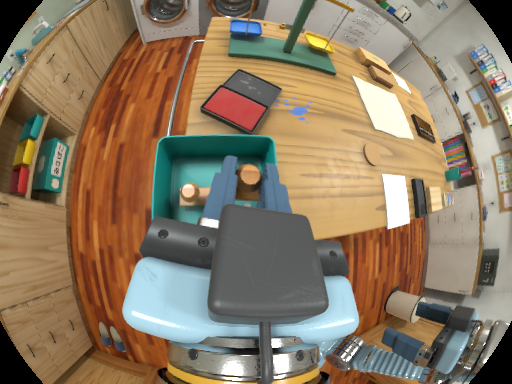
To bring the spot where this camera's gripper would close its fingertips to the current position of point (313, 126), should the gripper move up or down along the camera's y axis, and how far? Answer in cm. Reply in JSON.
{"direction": "up", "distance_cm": 11.8}

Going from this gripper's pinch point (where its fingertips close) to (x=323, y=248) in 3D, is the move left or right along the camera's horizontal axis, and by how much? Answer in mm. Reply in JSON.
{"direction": "right", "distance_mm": 40}

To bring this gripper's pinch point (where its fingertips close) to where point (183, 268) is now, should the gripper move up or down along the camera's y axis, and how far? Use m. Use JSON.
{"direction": "down", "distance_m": 0.046}

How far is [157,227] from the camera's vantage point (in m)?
0.065

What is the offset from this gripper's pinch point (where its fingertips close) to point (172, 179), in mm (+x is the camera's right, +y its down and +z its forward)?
(-128, -2, 99)

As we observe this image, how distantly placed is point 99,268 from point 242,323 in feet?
4.426

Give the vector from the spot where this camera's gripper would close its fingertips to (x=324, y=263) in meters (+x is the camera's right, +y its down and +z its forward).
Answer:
(0.038, 0.051, -0.087)

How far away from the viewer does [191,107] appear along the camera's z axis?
28.7 centimetres

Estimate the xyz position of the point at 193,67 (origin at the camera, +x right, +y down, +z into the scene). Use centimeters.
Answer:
(-51.7, -103.0, 110.4)

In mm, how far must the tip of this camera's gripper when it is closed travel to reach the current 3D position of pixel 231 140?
93

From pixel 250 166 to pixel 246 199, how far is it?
53 millimetres

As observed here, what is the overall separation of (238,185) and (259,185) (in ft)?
0.058

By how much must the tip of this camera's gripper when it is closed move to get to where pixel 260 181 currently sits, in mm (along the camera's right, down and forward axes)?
(11, 9, -13)

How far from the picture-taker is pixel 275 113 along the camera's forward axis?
0.316 m

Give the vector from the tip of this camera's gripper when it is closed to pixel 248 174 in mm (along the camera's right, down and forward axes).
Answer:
(1, 4, -19)

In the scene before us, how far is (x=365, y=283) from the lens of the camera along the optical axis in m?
1.065

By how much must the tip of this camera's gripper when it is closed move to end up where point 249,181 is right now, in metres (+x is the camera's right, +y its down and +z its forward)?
(0.002, 0.010, -0.020)

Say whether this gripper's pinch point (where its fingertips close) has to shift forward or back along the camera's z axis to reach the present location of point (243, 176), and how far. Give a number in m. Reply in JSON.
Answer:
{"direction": "back", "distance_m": 0.020}

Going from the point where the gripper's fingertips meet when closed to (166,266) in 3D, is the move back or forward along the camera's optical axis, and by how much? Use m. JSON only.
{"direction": "back", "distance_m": 0.104}

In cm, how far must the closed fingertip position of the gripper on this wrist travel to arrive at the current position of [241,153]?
13.1
